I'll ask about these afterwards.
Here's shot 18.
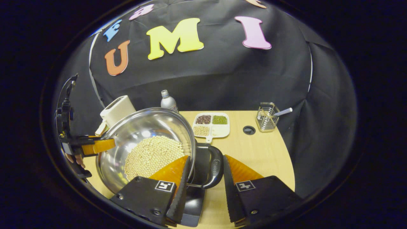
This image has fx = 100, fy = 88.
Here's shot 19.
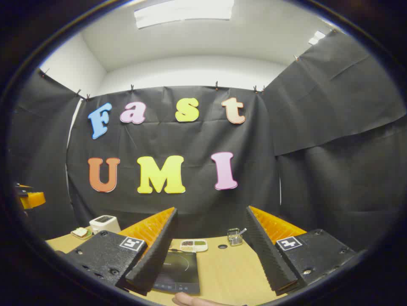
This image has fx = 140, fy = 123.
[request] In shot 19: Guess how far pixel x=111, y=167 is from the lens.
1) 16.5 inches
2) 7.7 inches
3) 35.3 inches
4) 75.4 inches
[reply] 3
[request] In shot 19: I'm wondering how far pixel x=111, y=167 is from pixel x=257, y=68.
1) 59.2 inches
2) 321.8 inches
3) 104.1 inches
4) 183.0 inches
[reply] 3
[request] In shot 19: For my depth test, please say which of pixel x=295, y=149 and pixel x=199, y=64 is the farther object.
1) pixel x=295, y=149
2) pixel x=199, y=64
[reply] 2
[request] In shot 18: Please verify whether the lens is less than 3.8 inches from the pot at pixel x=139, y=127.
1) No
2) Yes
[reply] 1
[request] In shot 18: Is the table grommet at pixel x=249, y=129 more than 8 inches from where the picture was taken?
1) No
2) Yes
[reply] 2
